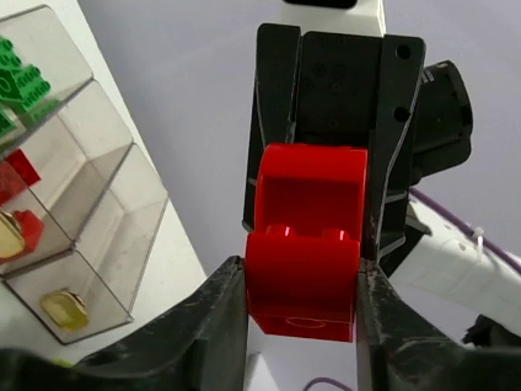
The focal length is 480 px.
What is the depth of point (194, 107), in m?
0.777
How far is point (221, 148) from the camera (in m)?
0.789
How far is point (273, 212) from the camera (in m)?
0.145
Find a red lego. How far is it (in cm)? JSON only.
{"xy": [304, 241], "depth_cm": 13.6}
